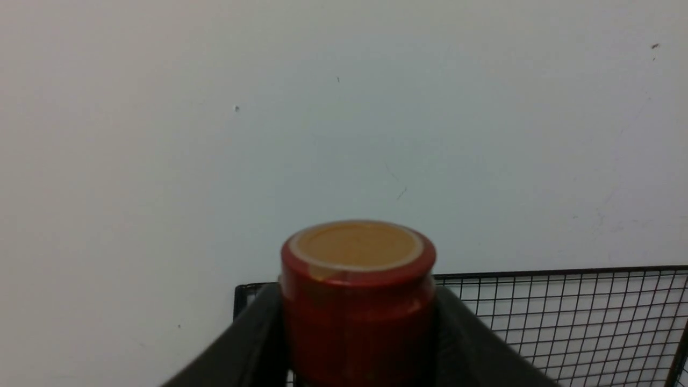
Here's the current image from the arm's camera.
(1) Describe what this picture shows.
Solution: A dark red, rounded object with a tan circular top is held close to the camera between dark gripper fingers, with a black wire mesh and a plain pale wall behind it.
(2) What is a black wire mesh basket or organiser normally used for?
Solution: Holding or storing items
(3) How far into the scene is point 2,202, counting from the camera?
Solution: 0.276 m.
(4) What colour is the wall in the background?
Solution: The wall is a pale grey-white.
